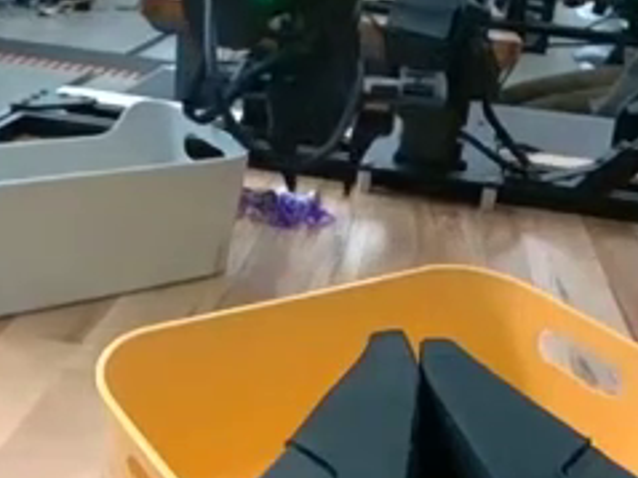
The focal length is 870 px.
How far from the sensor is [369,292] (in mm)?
380

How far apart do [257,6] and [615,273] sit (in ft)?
1.07

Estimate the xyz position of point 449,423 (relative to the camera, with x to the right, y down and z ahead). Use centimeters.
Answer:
(1.2, 1.7, 8.1)

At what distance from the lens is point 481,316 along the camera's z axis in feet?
1.33

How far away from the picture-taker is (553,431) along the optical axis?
7.6cm

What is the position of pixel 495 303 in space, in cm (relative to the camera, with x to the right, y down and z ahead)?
(8.2, 3.0, 40.2)

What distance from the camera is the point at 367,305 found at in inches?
14.97

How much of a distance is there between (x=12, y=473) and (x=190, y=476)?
0.259 feet

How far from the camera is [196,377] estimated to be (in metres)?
0.34

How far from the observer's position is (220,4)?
1.718ft

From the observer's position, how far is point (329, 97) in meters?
0.56

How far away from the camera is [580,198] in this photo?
0.74m

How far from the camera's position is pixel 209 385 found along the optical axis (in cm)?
34.5

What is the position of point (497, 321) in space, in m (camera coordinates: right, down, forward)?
(0.084, 0.039, 0.403)
